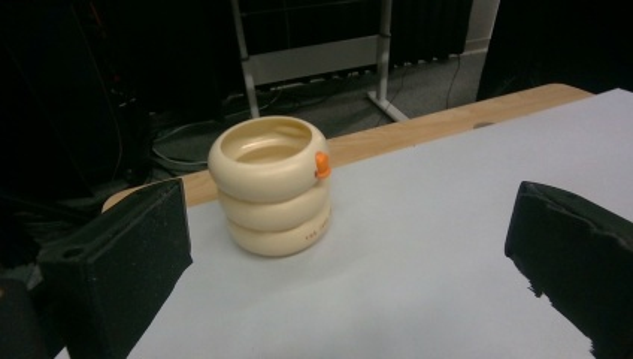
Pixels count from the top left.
The cup at x=270, y=183 further away than point x=96, y=109? Return a boolean.

False

In this image, is point x=253, y=45 over 4 metres away from the camera? Return a boolean.

False

Looking at this photo, what's the depth of point x=284, y=231? A rough figure will do. Answer in a sentence.

Looking through the camera, point x=284, y=231 is about 0.28 metres away.

How far does point x=478, y=223 lie from the point of view of this shot? A rough figure will do. Answer in a sentence.

Point x=478, y=223 has a depth from the camera of 0.32 metres.

Tell me the distance from the viewpoint to point x=303, y=111. A rough figure will do. Answer in a sentence.

Point x=303, y=111 is at a depth of 1.91 metres.

how far away is point x=251, y=328 from the camera in this shot
A rough figure will do. Answer in a sentence.

The depth of point x=251, y=328 is 0.25 metres.

